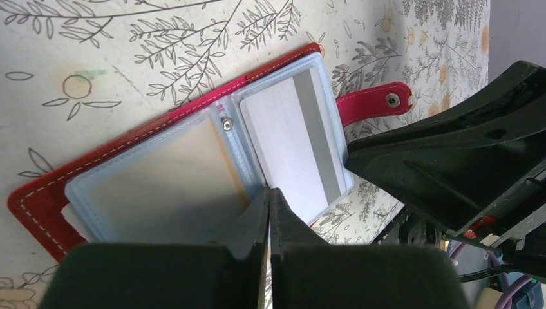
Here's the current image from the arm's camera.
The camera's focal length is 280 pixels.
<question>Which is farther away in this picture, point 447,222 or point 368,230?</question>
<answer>Point 368,230</answer>
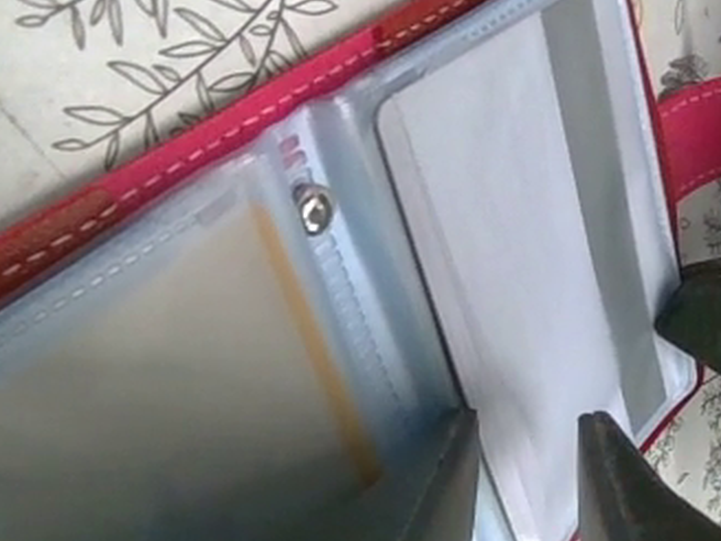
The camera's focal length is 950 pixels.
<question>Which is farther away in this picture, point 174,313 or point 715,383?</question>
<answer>Point 715,383</answer>
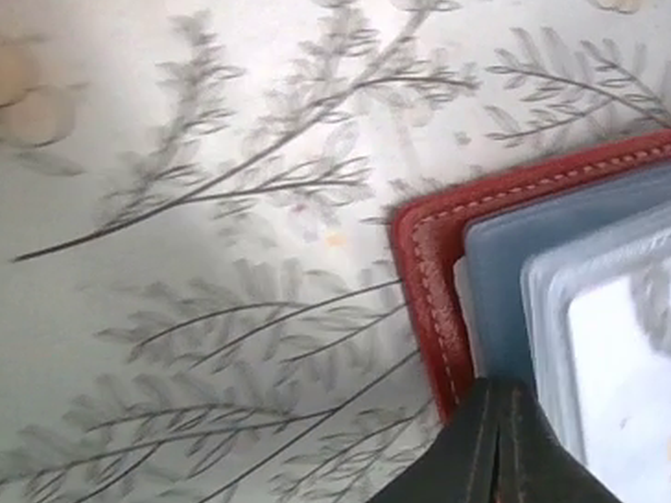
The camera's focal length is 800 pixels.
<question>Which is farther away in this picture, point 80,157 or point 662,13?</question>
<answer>Point 662,13</answer>
